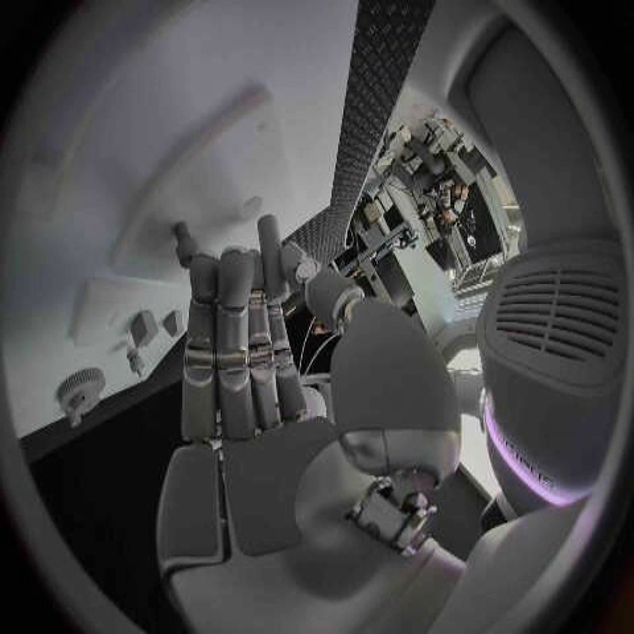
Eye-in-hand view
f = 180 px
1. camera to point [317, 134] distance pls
roughly 0.096 metres
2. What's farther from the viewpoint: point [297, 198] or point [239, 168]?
point [297, 198]
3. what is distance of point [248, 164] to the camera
roughly 0.083 metres
